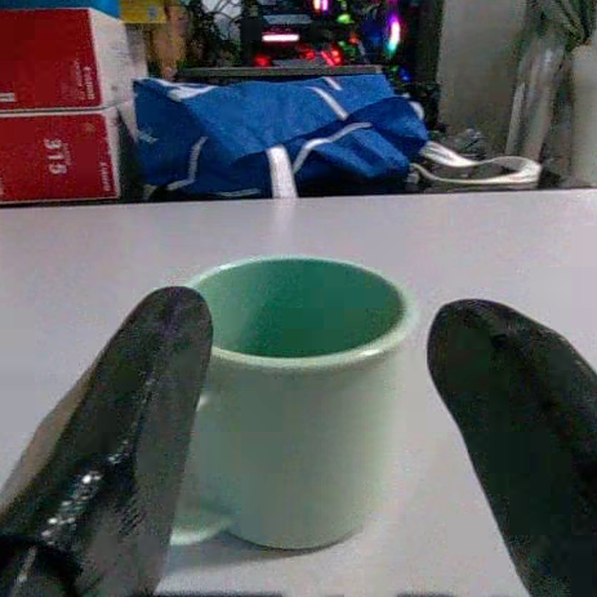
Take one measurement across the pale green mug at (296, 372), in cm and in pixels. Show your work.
Real size ≈ 10.9 cm
Opposite edges: (287, 548), (303, 258)
Size in pixels = √((303 - 287)² + (548 - 258)²) = 290 px
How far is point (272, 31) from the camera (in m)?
1.098
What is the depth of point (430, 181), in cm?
69.7
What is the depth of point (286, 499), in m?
0.171
